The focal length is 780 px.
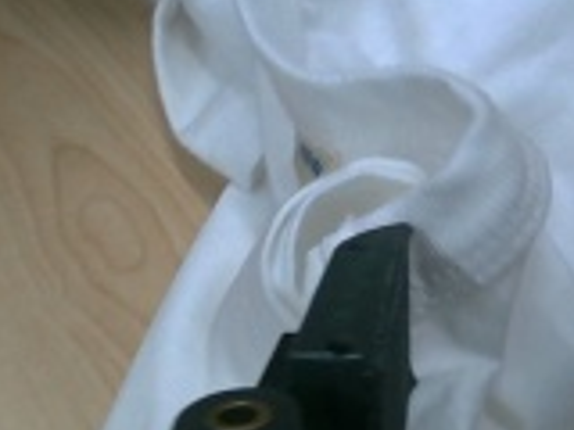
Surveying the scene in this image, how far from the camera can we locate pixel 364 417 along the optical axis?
70 mm

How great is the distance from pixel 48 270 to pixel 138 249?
22 millimetres

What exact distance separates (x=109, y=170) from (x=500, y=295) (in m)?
0.14

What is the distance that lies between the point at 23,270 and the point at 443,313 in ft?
0.43

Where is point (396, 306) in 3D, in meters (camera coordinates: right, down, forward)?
(0.012, 0.010, 0.081)

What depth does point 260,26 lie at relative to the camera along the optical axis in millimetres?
173

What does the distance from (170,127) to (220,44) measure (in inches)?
1.16

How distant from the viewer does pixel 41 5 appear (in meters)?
0.25

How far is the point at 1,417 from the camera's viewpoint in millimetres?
193

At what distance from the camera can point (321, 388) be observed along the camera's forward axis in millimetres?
72

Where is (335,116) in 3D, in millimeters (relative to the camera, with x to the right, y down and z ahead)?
(9, -18, 147)

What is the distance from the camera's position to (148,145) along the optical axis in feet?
0.73

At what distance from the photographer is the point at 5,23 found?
0.25 m

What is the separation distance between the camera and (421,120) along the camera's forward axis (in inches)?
4.91
